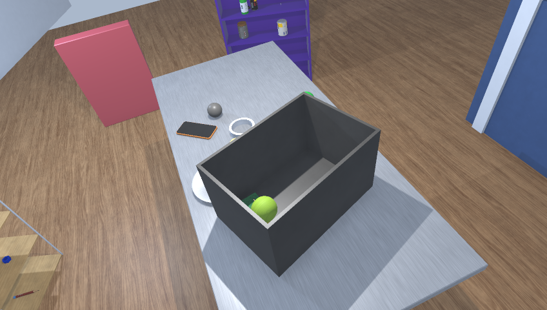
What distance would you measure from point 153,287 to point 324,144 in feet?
4.307

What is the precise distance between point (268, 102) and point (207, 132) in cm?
27.0

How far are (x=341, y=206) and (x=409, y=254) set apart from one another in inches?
7.80

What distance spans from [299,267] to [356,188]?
25.4 cm

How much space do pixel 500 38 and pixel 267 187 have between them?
1762mm

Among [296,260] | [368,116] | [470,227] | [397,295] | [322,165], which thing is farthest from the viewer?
[368,116]

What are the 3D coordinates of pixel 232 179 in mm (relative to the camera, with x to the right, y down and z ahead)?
(-113, 67, 920)

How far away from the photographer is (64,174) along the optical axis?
8.089ft

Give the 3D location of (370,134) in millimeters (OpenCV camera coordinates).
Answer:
(245, -51, 845)

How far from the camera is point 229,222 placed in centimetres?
89.1

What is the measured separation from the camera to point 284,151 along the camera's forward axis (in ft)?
3.386

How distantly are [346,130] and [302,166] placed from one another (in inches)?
8.26

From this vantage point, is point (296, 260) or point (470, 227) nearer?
point (296, 260)

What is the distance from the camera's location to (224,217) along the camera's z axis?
0.903m

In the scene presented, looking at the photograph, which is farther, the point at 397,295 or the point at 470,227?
the point at 470,227

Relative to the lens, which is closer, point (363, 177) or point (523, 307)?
point (363, 177)

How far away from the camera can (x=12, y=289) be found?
6.096 feet

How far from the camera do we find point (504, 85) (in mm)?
1989

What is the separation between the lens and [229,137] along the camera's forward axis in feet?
3.931

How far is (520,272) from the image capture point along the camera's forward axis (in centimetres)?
160.6

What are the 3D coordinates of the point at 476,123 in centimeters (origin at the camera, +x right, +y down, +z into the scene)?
(137.1, -21.6, 226.0)

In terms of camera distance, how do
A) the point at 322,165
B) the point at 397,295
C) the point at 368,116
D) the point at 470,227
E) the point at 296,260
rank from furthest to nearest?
the point at 368,116 → the point at 470,227 → the point at 322,165 → the point at 296,260 → the point at 397,295

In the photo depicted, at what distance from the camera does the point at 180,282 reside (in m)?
1.775
